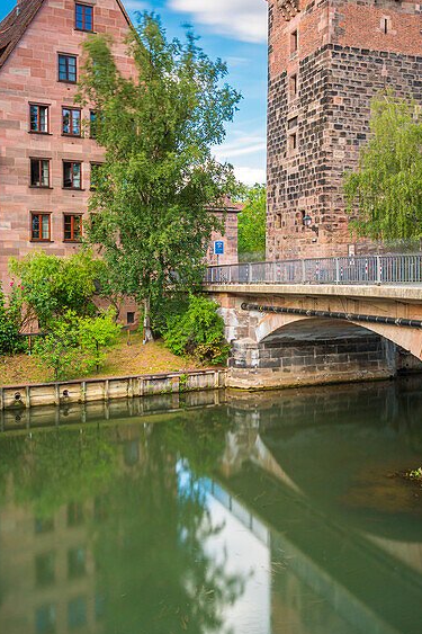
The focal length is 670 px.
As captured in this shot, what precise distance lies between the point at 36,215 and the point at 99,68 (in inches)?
240

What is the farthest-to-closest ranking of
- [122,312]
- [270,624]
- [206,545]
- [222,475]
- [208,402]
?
[122,312], [208,402], [222,475], [206,545], [270,624]

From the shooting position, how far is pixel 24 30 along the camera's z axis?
24.7 metres

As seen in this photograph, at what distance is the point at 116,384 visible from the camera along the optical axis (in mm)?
22077

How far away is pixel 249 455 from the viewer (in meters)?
16.7

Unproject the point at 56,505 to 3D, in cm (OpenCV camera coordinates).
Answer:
(-311, 376, 1357)

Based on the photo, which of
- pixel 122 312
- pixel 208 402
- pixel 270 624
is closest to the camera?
pixel 270 624

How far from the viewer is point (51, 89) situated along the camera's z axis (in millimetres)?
25527

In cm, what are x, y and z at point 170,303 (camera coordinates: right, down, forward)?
(-155, -55, 2550)

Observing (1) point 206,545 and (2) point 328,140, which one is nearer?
(1) point 206,545

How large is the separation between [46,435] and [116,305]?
26.1 ft

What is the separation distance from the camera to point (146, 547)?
11.4 meters

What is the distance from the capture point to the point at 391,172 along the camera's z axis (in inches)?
826

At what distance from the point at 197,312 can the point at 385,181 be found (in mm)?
8043

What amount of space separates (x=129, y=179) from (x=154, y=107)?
265 centimetres

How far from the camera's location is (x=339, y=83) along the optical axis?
25814mm

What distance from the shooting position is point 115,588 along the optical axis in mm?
9830

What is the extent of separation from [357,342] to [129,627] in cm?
1761

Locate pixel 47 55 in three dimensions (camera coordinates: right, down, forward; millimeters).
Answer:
(-6337, -10165, 25340)

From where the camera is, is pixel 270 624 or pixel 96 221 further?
pixel 96 221

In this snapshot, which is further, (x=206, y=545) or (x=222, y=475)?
(x=222, y=475)

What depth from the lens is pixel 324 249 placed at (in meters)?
26.3

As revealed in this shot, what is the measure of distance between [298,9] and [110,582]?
82.7 ft
